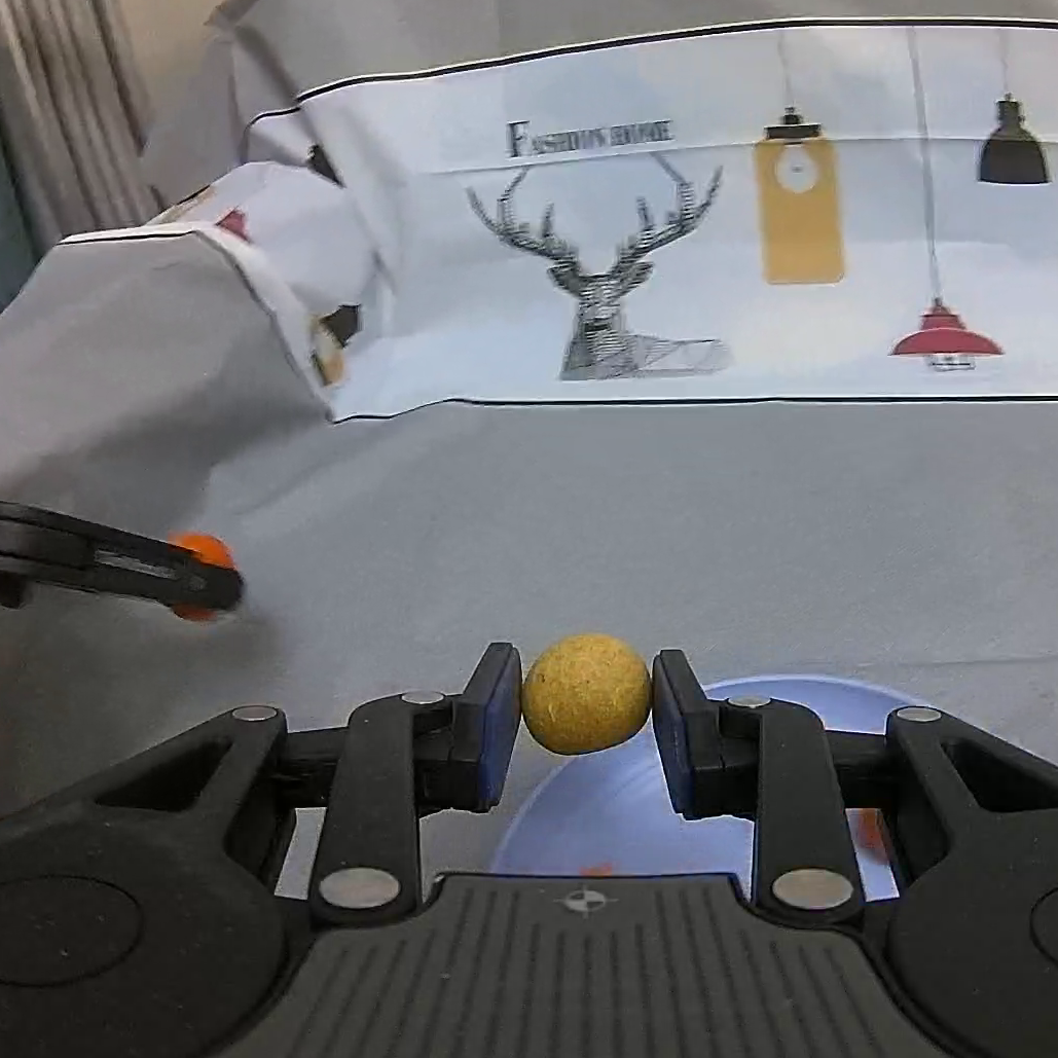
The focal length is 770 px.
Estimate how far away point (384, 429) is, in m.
0.52
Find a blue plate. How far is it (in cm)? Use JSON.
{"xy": [596, 825], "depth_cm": 26.8}
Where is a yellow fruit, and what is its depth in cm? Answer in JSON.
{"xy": [586, 693], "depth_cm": 13.3}
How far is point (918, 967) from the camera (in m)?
0.04
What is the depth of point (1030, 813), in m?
0.06
